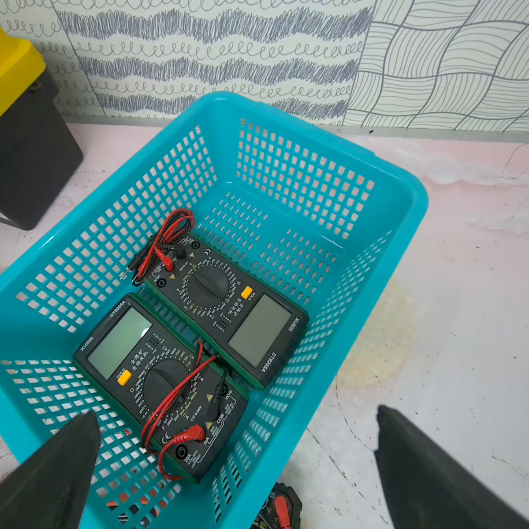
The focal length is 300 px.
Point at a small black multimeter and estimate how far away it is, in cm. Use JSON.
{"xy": [237, 311], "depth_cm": 30.3}
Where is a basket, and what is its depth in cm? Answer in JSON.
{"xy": [302, 206], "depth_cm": 36.5}
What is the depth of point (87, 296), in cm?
32.0
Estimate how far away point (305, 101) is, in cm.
45.5
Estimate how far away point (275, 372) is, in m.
0.281
